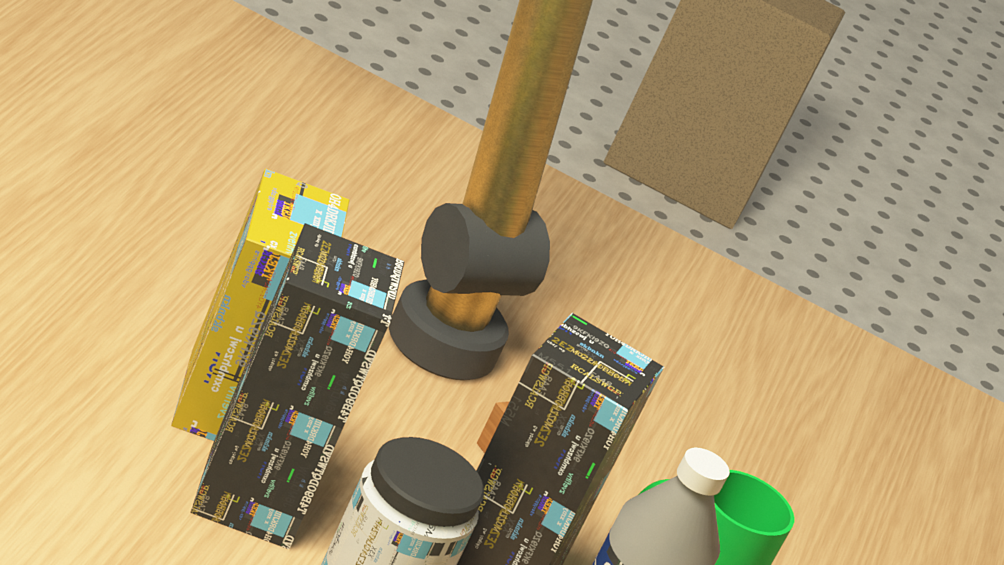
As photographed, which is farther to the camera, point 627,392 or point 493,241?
point 493,241

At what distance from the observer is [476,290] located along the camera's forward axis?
1.974m

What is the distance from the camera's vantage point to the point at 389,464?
1.697 meters

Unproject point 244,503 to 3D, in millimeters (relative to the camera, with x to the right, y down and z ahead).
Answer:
(-167, 143, 1752)

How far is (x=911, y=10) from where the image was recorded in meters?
4.675

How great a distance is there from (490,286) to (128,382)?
0.284 meters

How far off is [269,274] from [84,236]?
10.42 inches

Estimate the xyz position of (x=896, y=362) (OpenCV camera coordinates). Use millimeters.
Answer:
(333, 68, 2288)

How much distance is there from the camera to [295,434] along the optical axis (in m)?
1.721

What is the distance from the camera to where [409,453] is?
1716mm

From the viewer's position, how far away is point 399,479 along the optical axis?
168.9 cm

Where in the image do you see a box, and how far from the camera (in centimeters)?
(298,386), 170.3 centimeters

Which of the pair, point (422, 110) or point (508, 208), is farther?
point (422, 110)

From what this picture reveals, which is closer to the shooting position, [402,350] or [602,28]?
[402,350]

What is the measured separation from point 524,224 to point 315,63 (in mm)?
425

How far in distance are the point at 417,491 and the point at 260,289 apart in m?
0.183

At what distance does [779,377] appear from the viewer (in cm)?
219.3

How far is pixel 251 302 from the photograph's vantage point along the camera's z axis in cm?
177.4
